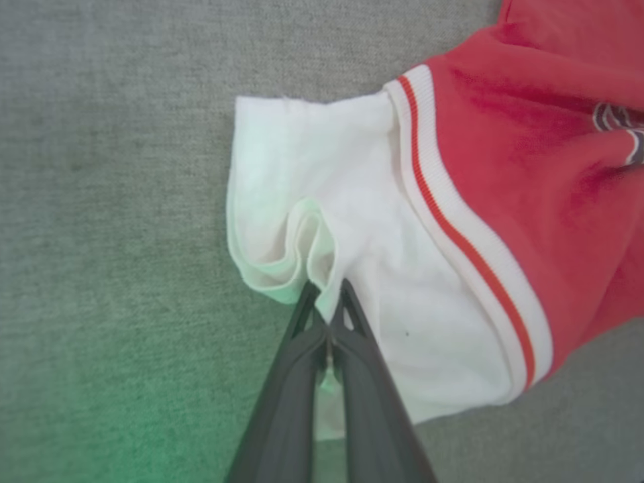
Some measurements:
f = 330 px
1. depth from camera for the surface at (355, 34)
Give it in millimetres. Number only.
118
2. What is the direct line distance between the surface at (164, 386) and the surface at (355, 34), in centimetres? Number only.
13.5
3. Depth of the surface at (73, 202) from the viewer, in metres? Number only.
0.096
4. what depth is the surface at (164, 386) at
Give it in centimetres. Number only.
9.9
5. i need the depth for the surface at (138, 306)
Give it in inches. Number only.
3.8
